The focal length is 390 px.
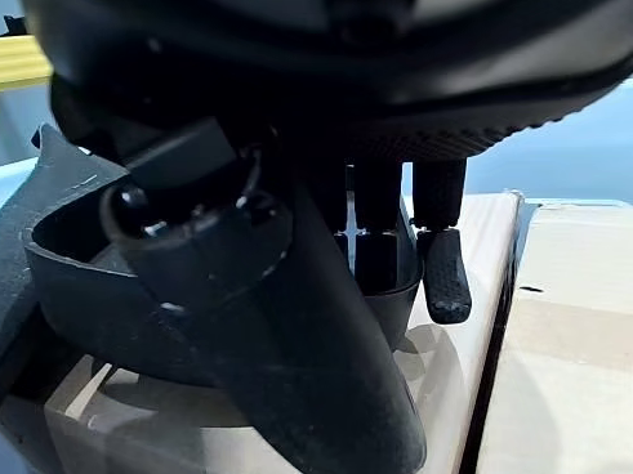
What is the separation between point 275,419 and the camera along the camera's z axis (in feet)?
0.233

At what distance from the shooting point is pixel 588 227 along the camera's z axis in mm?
226

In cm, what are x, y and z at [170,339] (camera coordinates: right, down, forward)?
(-4.3, 3.0, 11.4)

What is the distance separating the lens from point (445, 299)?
0.120m

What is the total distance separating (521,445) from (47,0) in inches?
6.11

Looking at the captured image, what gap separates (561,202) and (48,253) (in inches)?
11.06

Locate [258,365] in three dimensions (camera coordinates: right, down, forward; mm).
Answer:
(-10, 22, 66)

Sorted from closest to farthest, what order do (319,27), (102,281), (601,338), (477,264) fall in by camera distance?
(319,27) < (102,281) < (601,338) < (477,264)

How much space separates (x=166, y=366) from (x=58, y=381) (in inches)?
3.00

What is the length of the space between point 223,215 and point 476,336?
5.69 inches

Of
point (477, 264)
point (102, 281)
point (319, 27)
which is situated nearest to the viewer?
point (319, 27)

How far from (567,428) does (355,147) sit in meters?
0.125

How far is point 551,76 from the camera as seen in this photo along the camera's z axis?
0.051 metres

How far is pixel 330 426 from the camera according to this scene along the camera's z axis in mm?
73

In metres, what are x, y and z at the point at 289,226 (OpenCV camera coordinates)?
(-0.004, -0.002, 0.060)

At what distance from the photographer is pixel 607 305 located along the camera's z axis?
0.169 m

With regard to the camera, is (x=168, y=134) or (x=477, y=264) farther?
(x=477, y=264)

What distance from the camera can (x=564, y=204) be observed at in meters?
0.255

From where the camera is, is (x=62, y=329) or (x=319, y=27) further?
(x=62, y=329)

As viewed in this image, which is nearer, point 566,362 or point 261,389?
point 261,389

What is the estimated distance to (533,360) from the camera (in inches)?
5.85

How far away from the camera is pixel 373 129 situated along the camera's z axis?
6.2 centimetres
